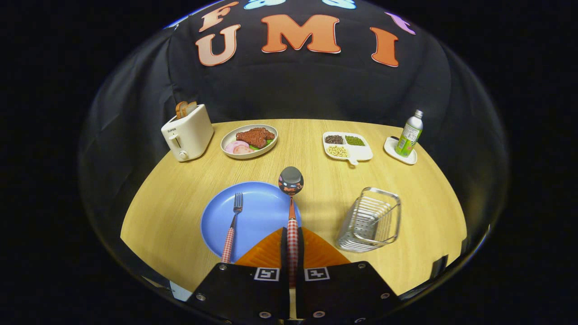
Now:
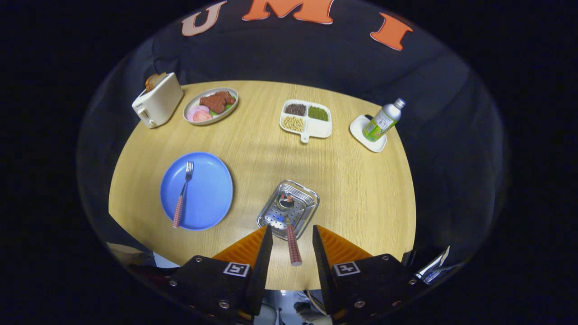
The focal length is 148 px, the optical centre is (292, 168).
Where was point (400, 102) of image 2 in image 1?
[418, 112]
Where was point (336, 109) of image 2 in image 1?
[366, 136]
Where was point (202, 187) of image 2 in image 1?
[255, 217]
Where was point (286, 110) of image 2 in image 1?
[326, 141]
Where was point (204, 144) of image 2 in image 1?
[251, 177]
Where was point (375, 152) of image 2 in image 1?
[412, 164]
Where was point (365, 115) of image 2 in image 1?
[391, 137]
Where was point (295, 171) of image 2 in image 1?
[354, 192]
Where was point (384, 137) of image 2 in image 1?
[413, 151]
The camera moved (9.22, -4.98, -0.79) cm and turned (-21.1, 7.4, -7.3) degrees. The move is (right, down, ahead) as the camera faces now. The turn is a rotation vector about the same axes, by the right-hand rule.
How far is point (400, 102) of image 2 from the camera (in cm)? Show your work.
In image 1: (418, 112)
Lens distortion: too large to triangulate
Depth by eye ≈ 26.0 cm
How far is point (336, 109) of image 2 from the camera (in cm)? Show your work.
In image 1: (366, 136)
Lens distortion: too large to triangulate
Depth by eye ≈ 45.9 cm
